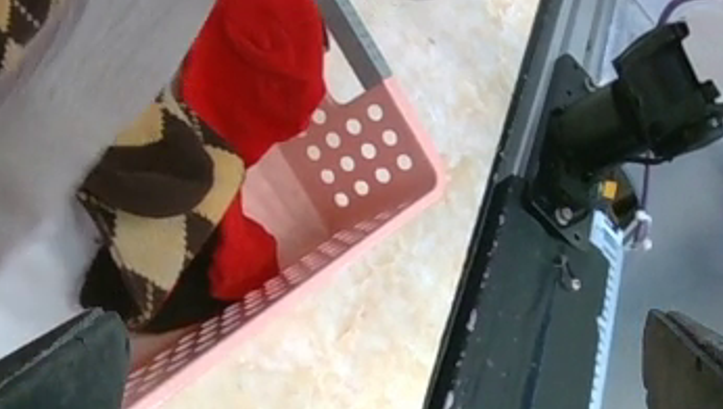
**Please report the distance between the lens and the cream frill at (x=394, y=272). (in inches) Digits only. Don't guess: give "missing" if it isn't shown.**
missing

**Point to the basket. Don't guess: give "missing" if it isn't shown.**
(x=360, y=170)

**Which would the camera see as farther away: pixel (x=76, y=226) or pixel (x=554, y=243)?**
pixel (x=554, y=243)

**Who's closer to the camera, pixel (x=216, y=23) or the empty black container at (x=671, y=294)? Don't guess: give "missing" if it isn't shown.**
missing

